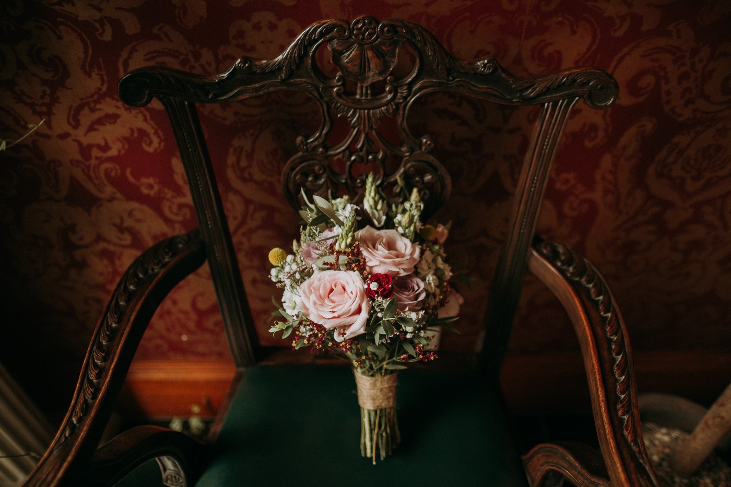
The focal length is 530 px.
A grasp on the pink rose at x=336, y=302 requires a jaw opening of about 0.076 m.
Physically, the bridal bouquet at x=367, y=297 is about 0.316 m in length.
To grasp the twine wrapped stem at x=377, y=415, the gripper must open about 0.044 m.
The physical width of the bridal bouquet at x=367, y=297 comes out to 0.195 m.
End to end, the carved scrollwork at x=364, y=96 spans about 0.576 m.
